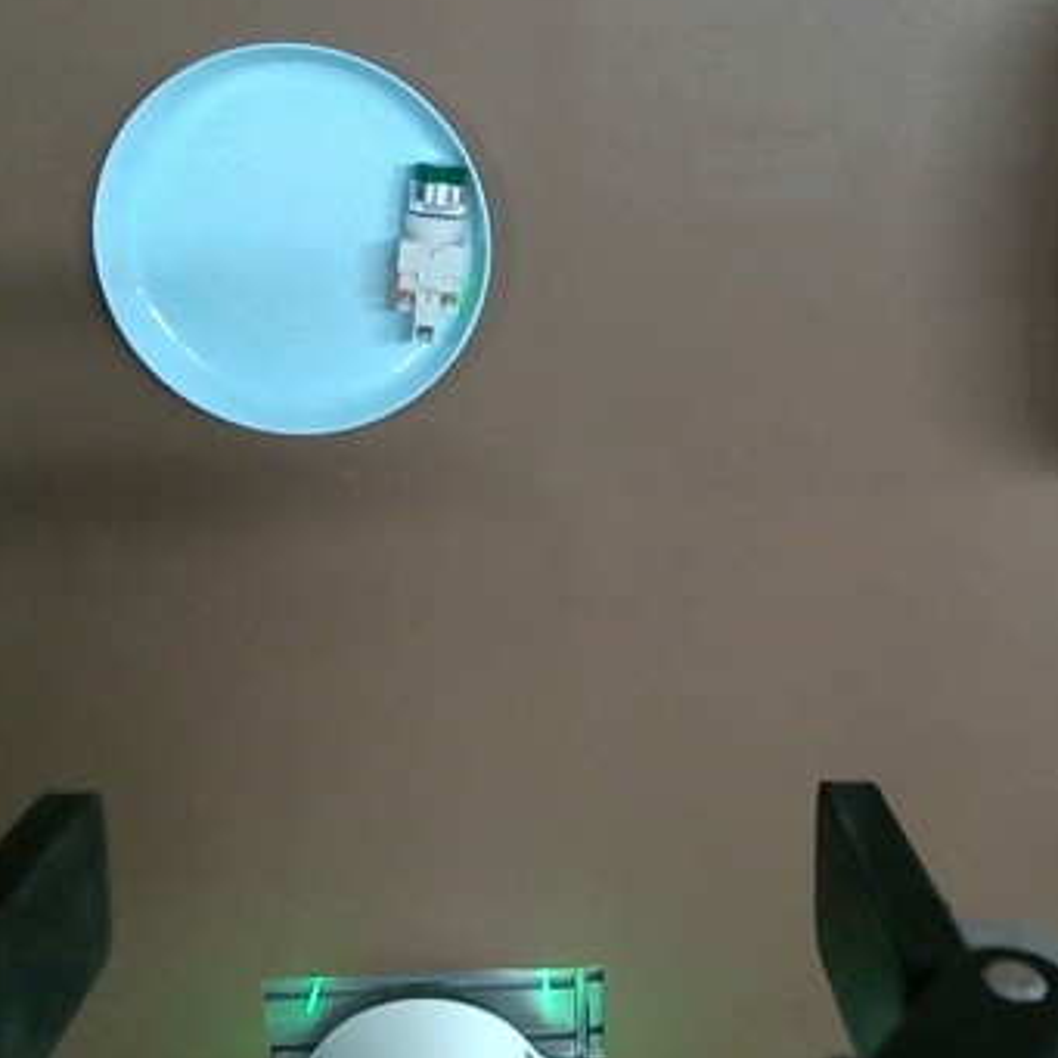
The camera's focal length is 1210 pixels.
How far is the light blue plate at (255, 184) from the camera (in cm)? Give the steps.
Physical span: about 18.5 cm
Opposite edges: (94, 238), (488, 238)
Span in pixels = 488 - 94 = 394 px
Distance = focal length * physical span / span in pixels = 1210 * 18.5 / 394 = 56.8 cm
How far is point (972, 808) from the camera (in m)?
0.673
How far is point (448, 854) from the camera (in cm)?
67.3
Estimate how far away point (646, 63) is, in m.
0.561
